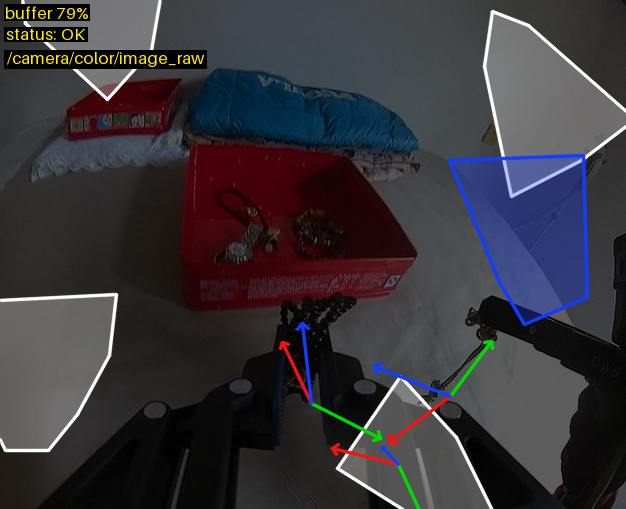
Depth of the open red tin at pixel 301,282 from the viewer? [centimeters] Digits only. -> 26.5
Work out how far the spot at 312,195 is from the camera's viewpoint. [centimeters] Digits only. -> 45.5
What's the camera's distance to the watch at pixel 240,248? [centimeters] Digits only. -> 30.5
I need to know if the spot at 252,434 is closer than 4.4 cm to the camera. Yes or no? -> No.
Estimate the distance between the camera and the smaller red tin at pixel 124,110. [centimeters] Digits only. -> 38.3
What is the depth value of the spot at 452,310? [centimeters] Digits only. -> 35.3
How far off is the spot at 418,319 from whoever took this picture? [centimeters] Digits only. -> 32.4
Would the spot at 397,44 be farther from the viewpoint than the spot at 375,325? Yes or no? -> Yes.
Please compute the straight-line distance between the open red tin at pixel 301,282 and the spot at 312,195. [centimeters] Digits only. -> 22.7
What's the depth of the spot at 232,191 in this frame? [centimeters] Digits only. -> 40.0
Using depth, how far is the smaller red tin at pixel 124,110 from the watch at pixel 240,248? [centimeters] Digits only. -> 38.7
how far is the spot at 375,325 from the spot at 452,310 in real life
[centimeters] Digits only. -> 13.8
